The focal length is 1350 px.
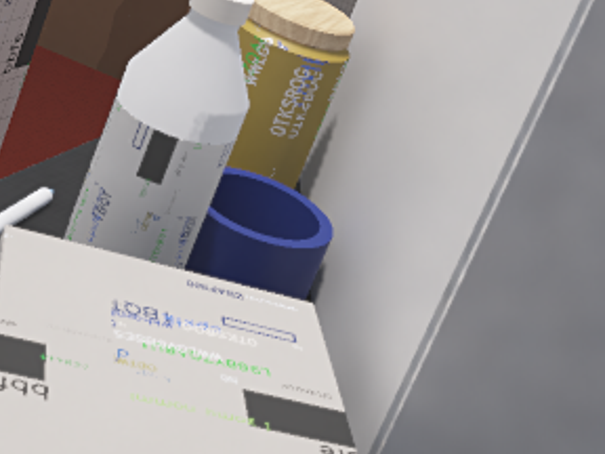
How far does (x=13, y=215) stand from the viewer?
0.765 m

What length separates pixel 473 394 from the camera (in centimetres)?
59.7

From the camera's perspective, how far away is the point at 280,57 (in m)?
0.862

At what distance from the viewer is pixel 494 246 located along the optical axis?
56.7 centimetres

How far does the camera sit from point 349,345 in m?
0.704

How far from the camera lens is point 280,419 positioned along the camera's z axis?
0.581m

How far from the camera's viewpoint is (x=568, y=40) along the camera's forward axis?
53.3cm

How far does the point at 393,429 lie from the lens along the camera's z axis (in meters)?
0.603

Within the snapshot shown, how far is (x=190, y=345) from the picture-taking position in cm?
60.7
